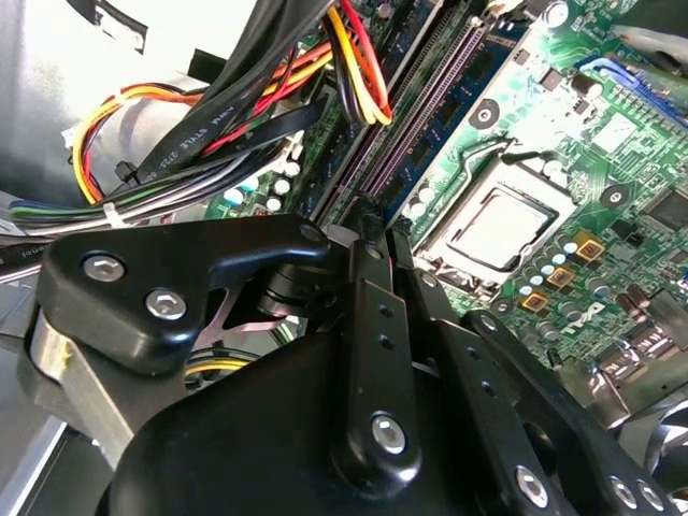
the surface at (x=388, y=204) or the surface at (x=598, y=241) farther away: The surface at (x=598, y=241)
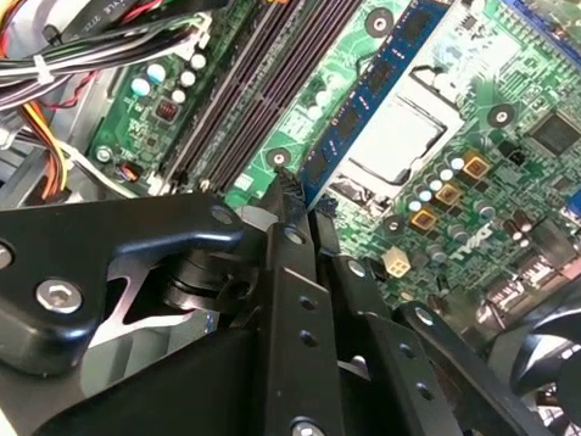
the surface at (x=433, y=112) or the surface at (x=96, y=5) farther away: The surface at (x=433, y=112)
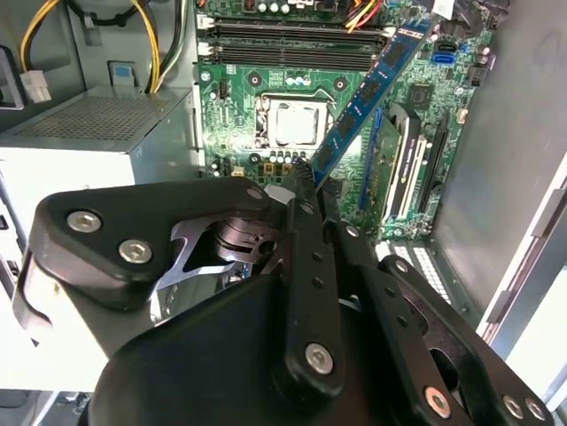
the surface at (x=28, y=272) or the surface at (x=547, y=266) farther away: The surface at (x=547, y=266)
